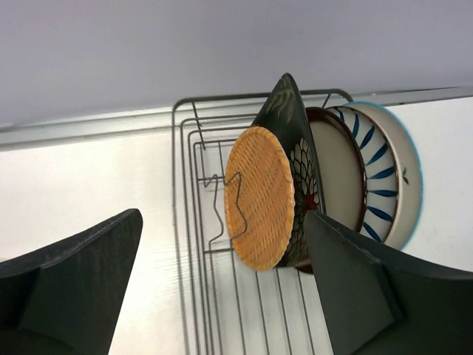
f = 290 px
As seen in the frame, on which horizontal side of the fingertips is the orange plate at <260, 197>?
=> right
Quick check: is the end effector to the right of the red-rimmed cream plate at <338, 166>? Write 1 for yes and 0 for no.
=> 0
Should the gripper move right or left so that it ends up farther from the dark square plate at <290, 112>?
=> left
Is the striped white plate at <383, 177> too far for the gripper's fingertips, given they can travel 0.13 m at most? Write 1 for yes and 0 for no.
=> 1
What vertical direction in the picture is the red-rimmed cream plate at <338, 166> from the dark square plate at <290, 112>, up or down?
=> down
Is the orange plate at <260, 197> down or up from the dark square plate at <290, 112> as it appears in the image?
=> down
